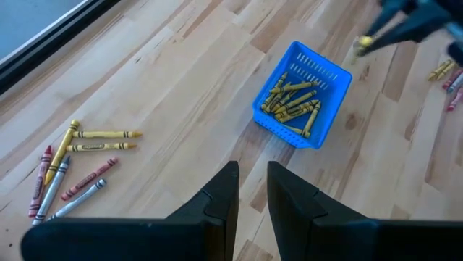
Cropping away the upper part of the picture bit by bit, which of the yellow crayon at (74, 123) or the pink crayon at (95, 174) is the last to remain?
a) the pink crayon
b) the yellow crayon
a
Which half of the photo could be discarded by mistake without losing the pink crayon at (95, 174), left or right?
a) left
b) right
b
